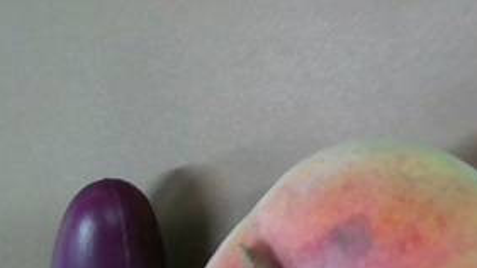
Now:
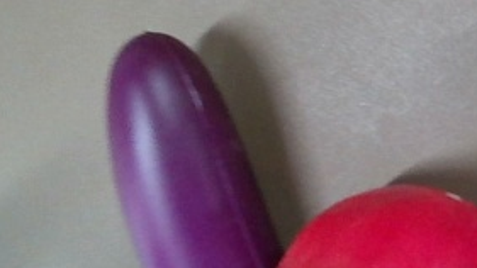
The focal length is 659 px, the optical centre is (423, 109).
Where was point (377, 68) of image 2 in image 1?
hidden
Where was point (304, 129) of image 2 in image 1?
out of view
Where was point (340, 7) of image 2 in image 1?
hidden
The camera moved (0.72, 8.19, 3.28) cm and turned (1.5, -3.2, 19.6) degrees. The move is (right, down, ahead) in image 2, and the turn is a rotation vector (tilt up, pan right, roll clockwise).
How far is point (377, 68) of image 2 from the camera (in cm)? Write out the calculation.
Same point in image 1: hidden, so can't triangulate
Estimated depth ≈ 20.7 cm
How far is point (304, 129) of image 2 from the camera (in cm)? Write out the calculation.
Same point in image 1: out of view, so can't triangulate
Estimated depth ≈ 21.6 cm
